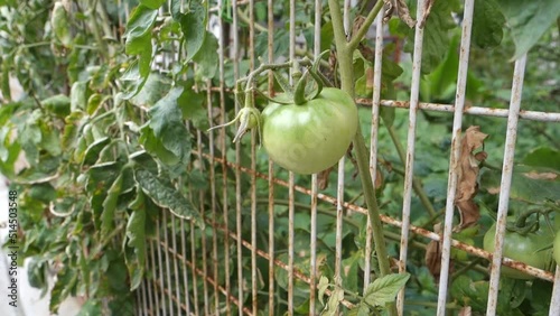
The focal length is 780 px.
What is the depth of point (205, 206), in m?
0.93
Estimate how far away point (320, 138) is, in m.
0.47
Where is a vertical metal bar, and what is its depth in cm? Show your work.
Pixel: (373, 131)
Opposite edges: (364, 293), (382, 8)
Size in the image = sqrt((382 - 364)**2 + (293 - 8)**2) = 286 px
Real size ~ 21.5 cm
Distance = focal length * real size / size in the image = 780 * 21.5 / 286 = 58.6 cm
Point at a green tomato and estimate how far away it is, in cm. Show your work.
Pixel: (310, 131)
Opposite edges: (266, 149), (356, 112)
Size in the image = sqrt((356 - 266)**2 + (149 - 112)**2) = 97 px
Real size ~ 6.0 cm
Distance = focal length * real size / size in the image = 780 * 6.0 / 97 = 48.2 cm
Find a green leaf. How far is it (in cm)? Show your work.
Pixel: (137, 240)
Opposite edges: (136, 288), (138, 188)
Size in the image = sqrt((138 - 136)**2 + (288 - 188)**2) = 100 px
Real size ~ 10.6 cm
Distance = focal length * real size / size in the image = 780 * 10.6 / 100 = 82.7 cm
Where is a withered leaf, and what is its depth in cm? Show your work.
Pixel: (469, 176)
Opposite edges: (464, 228), (474, 126)
Size in the image = sqrt((474 - 464)**2 + (228 - 126)**2) = 102 px
Real size ~ 7.1 cm
Distance = focal length * real size / size in the image = 780 * 7.1 / 102 = 54.3 cm
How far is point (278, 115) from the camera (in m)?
0.48
